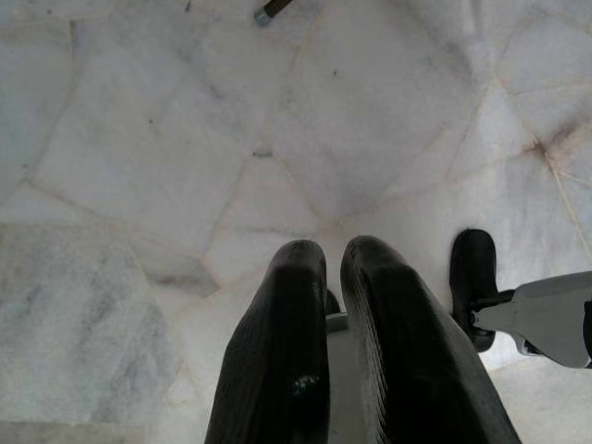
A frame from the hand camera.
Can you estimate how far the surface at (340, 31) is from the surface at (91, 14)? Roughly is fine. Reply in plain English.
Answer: They're about 427 mm apart.
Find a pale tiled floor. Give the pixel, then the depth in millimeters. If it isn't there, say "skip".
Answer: (183, 138), 666 mm
